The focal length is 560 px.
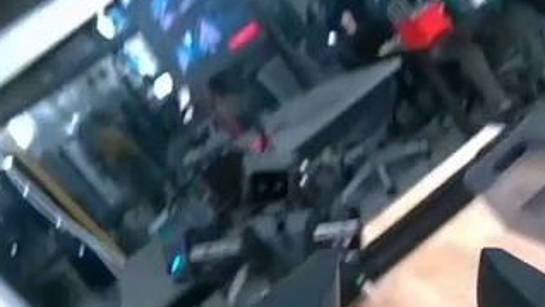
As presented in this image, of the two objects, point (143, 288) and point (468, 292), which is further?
point (143, 288)

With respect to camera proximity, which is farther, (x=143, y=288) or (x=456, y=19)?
(x=456, y=19)

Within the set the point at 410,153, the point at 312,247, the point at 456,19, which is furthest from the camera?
the point at 410,153

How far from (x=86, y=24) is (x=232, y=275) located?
12.266ft

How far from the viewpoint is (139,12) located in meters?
1.55

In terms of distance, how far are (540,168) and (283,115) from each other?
39.67 inches

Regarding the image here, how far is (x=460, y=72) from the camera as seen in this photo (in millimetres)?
2990

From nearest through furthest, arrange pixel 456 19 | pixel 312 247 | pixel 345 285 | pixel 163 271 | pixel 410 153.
pixel 312 247
pixel 345 285
pixel 163 271
pixel 456 19
pixel 410 153

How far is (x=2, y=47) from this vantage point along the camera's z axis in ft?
12.75

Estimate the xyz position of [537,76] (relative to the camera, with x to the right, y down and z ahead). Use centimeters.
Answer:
(164.9, -48.5, 329.5)

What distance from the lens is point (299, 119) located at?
4.689 feet

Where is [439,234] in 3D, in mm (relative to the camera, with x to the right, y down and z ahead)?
(231, 111, 741)

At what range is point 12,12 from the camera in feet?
12.69

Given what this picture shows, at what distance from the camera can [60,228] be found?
4110mm

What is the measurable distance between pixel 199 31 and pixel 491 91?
2.22 metres

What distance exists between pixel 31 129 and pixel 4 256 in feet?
2.81

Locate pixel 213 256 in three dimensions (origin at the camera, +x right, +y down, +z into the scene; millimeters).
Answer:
(-56, 103, 565)

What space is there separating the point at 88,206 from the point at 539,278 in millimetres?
4309

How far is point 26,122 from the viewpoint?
13.233 feet

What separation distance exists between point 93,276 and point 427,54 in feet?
9.35

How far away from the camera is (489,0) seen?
102.16 inches

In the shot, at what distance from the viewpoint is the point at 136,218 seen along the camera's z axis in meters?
4.22

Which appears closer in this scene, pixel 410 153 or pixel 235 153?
pixel 235 153
